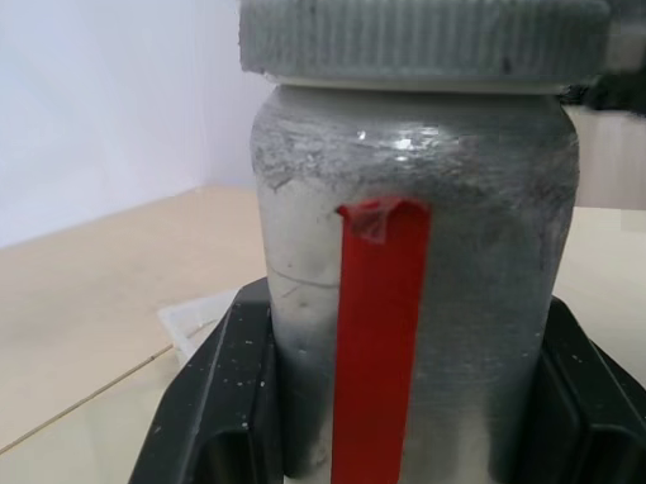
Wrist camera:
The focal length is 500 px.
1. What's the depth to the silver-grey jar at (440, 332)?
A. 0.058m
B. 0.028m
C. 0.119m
A.
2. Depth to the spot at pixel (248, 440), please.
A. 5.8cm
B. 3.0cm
A.
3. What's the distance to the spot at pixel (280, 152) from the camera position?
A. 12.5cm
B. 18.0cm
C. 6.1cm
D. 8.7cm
C.
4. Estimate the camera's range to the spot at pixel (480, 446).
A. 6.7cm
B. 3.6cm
A.
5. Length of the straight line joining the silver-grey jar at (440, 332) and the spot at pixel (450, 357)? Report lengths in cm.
0.4cm
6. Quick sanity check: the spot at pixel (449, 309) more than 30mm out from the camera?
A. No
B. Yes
B.
